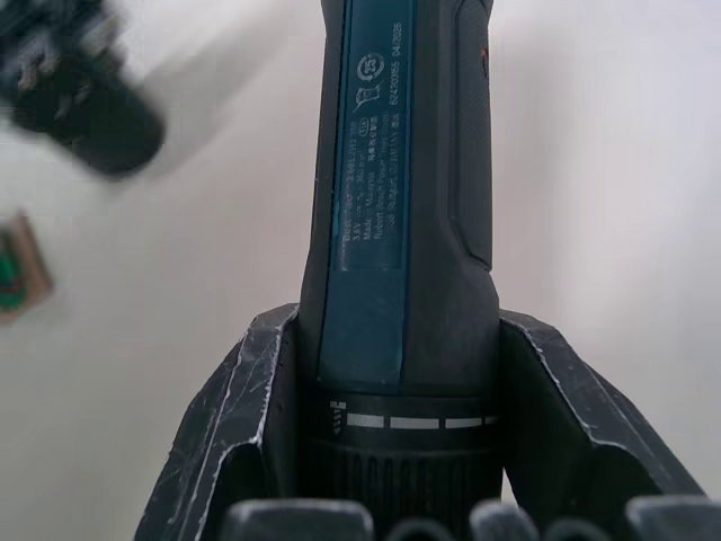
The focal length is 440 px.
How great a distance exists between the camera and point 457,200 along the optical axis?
77mm

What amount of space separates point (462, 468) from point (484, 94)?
70mm

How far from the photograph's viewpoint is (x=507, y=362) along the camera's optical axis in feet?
0.255

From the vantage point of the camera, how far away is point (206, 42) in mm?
237

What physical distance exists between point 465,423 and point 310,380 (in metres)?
0.026

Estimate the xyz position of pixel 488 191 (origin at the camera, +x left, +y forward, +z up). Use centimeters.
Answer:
(-2.4, 8.3, 1.4)

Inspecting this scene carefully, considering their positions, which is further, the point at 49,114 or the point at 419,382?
the point at 49,114

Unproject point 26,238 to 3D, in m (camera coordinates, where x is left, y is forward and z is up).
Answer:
(0.166, 0.217, 0.014)

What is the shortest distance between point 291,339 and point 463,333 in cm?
2.9

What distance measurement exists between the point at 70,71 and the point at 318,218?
0.152 m

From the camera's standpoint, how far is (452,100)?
82mm

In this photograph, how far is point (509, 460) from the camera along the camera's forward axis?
76 millimetres

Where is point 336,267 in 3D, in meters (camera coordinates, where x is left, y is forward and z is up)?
(0.004, 0.075, 0.000)

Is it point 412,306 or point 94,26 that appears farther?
point 94,26

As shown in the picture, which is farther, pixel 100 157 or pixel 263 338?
pixel 100 157

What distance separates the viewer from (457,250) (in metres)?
0.074

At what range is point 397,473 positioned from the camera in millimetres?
66

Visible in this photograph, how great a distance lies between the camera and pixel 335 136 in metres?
0.082

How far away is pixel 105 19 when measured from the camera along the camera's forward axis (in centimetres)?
17.5

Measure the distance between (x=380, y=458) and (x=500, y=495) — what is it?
0.99 inches
